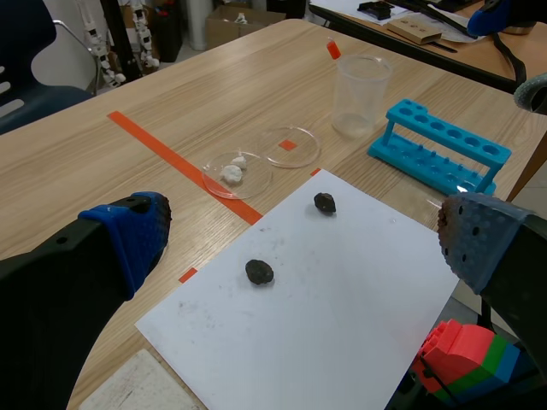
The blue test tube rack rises 3.1 in from the tabletop.
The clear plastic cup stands 3.9 in high.
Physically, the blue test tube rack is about 5.8 in in length.
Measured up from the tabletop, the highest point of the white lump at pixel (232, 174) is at 0.7 in.
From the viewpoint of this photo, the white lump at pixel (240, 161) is 17.6 in away.
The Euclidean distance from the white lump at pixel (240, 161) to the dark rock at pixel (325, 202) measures 5.1 in.
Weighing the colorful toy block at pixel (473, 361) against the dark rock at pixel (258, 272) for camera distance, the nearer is the colorful toy block.
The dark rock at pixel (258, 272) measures 1.1 in across.
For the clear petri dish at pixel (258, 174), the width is 3.6 in.
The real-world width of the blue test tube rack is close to 3.1 in.
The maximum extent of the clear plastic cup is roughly 4.5 in.
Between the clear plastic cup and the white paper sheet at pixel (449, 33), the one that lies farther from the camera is the white paper sheet.
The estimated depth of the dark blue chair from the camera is 37.1 in.
